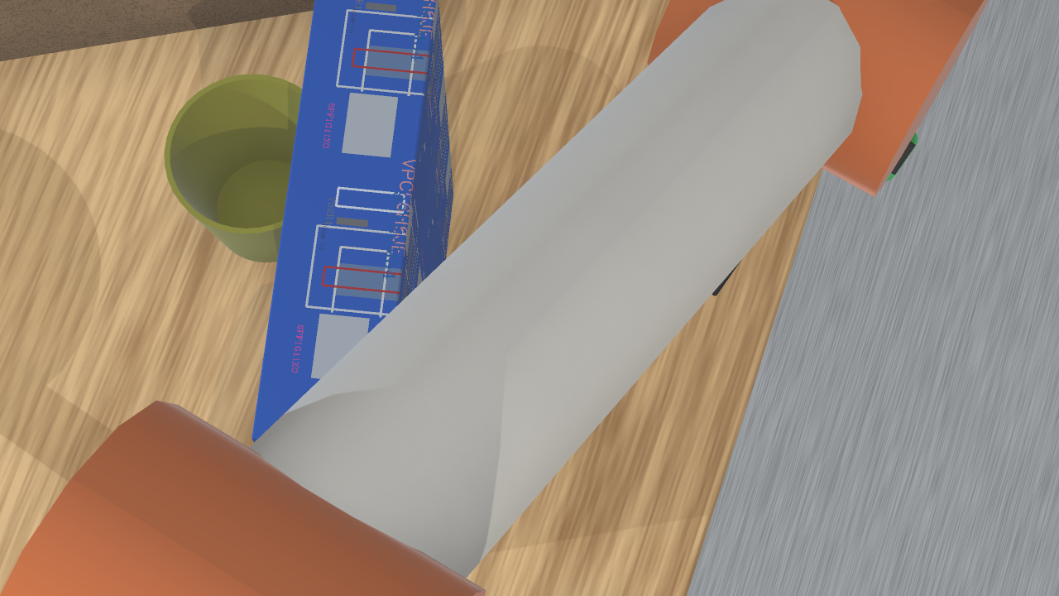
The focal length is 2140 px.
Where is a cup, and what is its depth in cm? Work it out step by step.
Position in the image: (237, 160)
Edges: (216, 236), (239, 75)
Size in the image = √((239 − 216)² + (236 − 75)²) = 163 px
True size ≈ 9.1 cm
Distance from the camera = focal length × true size / size in the image = 2140 × 9.1 / 163 = 119.5 cm
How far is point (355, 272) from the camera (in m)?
0.934
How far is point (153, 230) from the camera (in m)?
1.230
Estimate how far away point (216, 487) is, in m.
0.492
